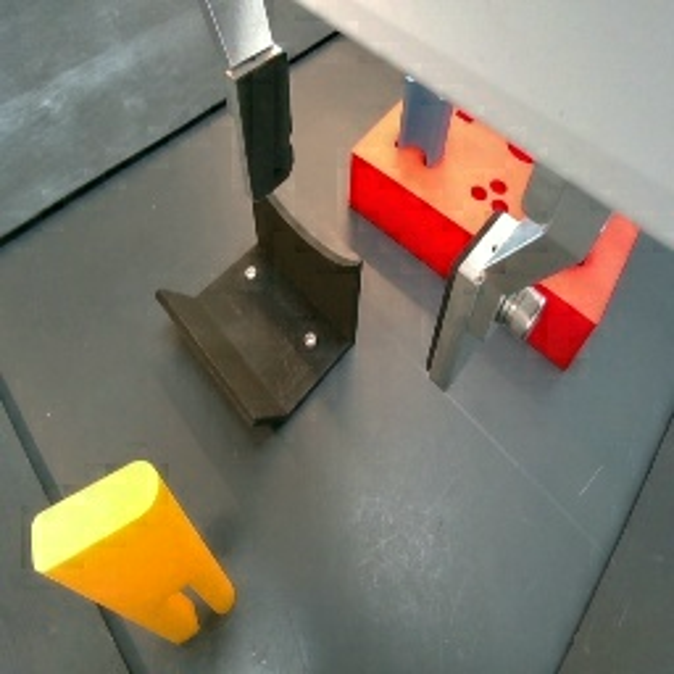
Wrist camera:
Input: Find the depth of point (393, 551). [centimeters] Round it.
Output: 27
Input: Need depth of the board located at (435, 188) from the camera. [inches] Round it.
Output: 14
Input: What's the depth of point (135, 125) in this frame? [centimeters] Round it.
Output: 44
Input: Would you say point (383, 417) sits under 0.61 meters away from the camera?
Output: Yes
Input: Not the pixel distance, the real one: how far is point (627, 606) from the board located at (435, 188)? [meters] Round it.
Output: 0.26
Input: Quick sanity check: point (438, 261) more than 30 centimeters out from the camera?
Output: Yes
